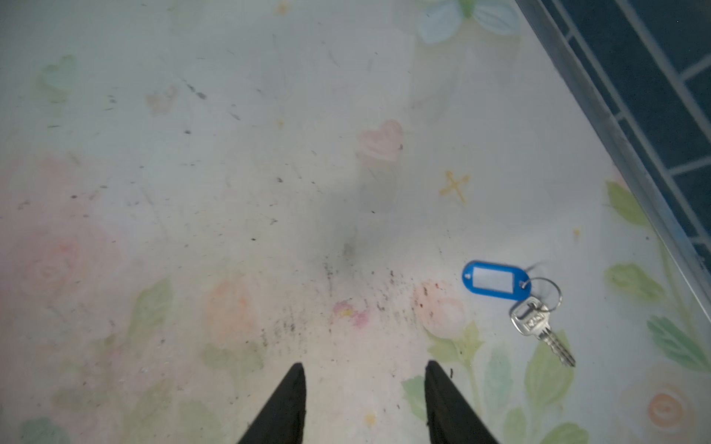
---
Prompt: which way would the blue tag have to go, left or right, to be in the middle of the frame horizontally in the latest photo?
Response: left

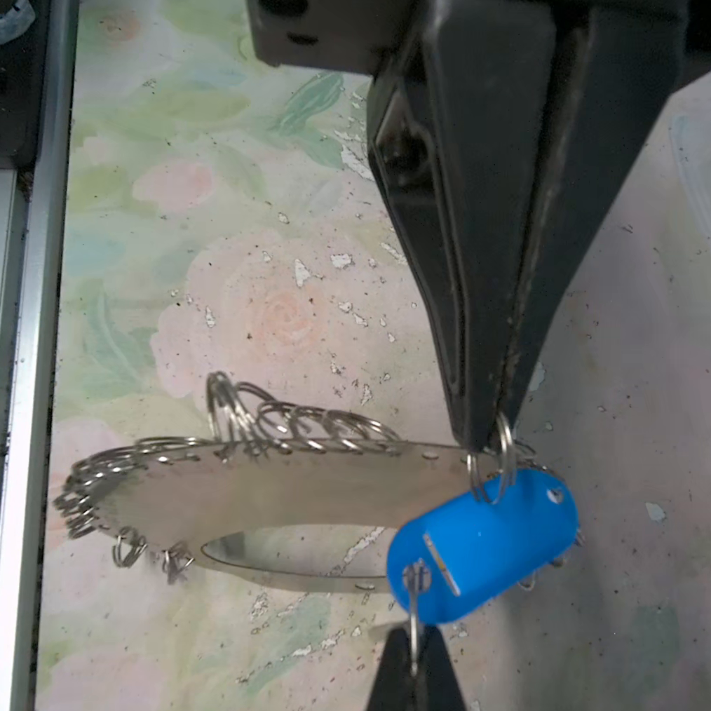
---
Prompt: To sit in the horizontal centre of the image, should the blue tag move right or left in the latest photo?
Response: left

